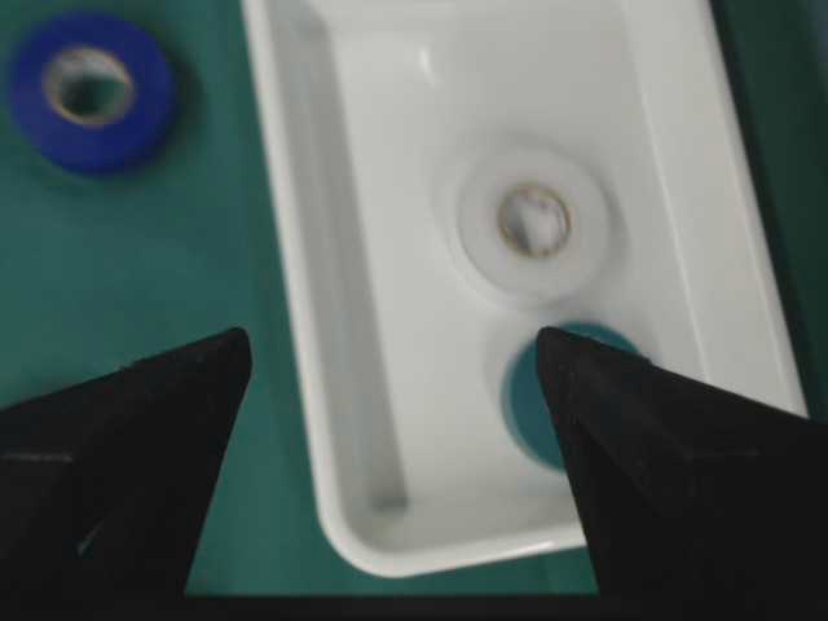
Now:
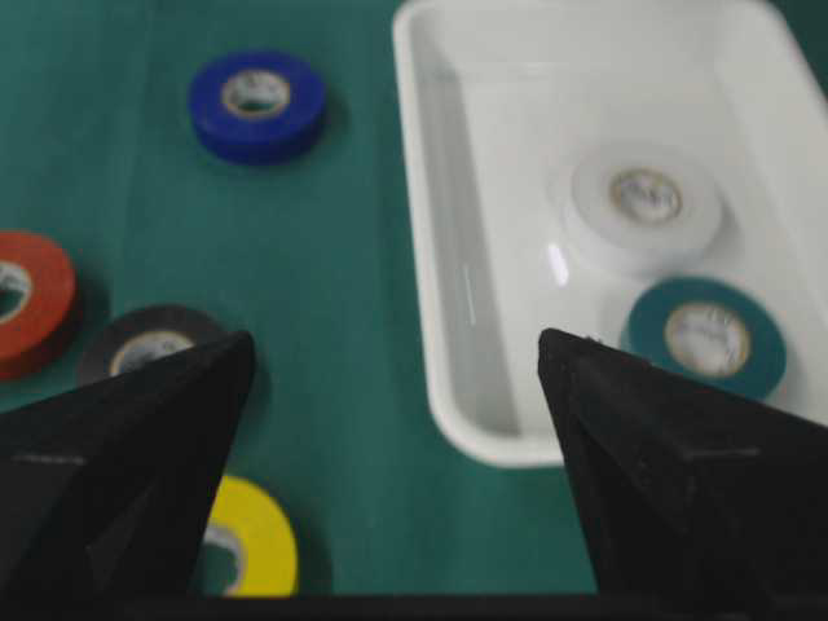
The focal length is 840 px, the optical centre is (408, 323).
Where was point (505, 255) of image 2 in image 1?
[386, 288]
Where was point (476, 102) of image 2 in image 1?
[352, 71]
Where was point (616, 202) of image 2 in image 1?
[503, 231]
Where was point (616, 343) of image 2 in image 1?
[496, 389]
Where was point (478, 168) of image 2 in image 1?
[355, 170]
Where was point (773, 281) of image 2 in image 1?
[653, 302]
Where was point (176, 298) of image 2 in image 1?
[33, 368]
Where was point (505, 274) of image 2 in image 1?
[386, 313]
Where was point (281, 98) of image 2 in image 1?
[119, 86]
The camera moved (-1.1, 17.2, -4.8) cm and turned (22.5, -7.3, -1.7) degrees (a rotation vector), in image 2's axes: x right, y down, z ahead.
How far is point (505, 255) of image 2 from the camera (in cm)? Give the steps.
Match in image 1: (386, 288)
Lens distortion: small
Without the rotation = (386, 288) rotated by (-22.5, 7.3, 1.7) degrees = (493, 633)
Disparity in y = 633 - 255 = 378 px
Pixels from centre = 633 - 323 = 310 px
Depth = (focal length * move down - pixels from centre * move ahead) / disparity = (840 * 17.2 - 310 * (-4.8)) / 378 = (14448 - (-1488)) / 378 = 15936 / 378 = 42.2 cm
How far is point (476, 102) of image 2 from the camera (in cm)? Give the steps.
Match in image 1: (352, 71)
Lens distortion: small
Without the rotation = (352, 71) rotated by (-22.5, 7.3, 1.7) degrees = (463, 409)
Disparity in y = 409 - 102 = 307 px
Pixels from centre = 409 - 323 = 86 px
Depth = (focal length * move down - pixels from centre * move ahead) / disparity = (840 * 17.2 - 86 * (-4.8)) / 307 = (14448 - (-412.8)) / 307 = 14860.8 / 307 = 48.4 cm
